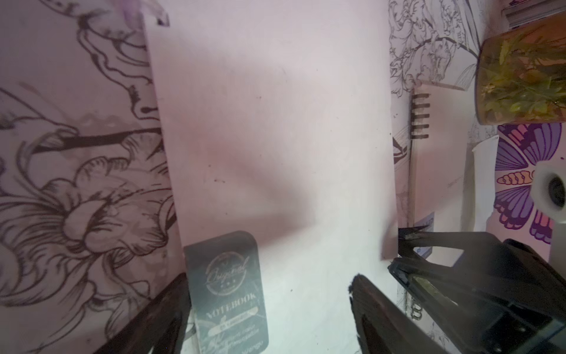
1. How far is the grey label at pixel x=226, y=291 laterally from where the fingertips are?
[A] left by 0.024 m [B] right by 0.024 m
A
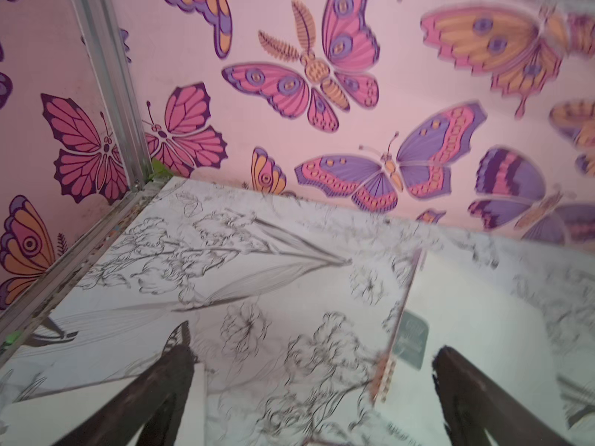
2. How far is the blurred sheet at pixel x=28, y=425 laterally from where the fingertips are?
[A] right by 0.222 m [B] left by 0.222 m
B
